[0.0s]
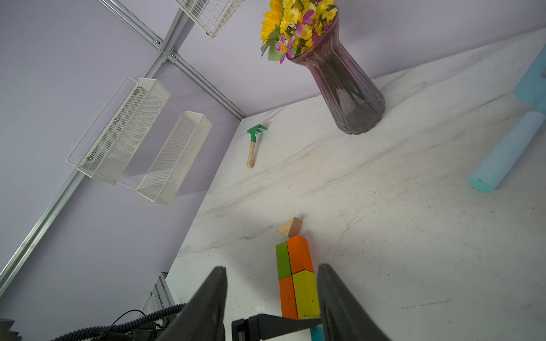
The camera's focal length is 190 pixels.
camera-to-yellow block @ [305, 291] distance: 12.4 in
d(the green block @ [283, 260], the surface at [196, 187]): 23.5 in
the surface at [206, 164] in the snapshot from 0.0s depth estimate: 34.3 in
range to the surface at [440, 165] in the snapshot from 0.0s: 11.5 in
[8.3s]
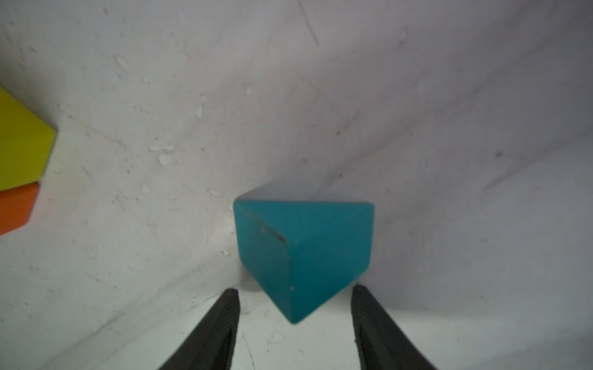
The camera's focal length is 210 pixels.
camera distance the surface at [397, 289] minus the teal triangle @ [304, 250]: 1.2 in
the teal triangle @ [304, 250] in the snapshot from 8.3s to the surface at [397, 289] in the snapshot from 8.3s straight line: 2.3 in
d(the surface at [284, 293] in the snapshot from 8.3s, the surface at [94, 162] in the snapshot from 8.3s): 4.0 in
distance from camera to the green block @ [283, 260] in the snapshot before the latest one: 14.6 in
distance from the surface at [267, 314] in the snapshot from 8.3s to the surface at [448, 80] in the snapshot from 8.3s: 4.8 in
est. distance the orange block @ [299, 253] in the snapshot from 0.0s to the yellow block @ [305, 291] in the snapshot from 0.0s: 2.3 in
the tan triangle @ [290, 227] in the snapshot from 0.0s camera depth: 15.5 in
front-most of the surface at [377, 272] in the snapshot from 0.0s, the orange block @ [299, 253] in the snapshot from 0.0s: the surface at [377, 272] in the snapshot from 0.0s
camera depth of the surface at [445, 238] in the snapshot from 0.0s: 9.9 in
